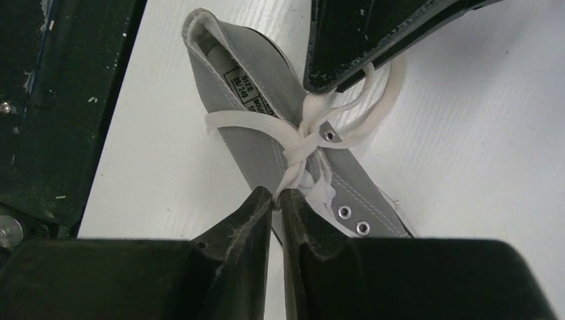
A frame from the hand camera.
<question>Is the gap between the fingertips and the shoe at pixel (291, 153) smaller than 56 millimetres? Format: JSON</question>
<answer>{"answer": true}</answer>
